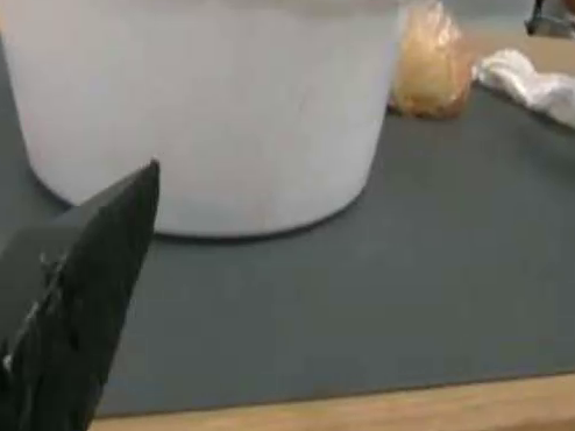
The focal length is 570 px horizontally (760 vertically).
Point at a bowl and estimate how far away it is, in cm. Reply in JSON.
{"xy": [204, 69], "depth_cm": 22.5}
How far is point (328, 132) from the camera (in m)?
0.264
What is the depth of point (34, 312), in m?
0.081
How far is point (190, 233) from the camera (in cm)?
26.3
